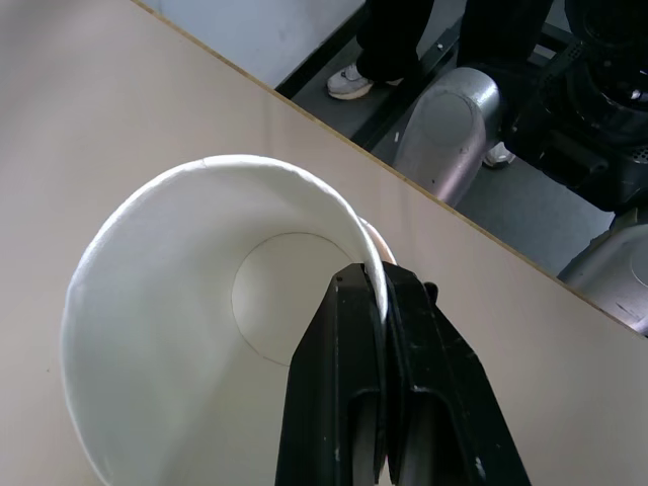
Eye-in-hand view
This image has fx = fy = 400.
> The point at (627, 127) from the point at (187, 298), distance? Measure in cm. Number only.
31.1
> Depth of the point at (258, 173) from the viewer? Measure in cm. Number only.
8.0
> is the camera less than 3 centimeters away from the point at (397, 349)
No.
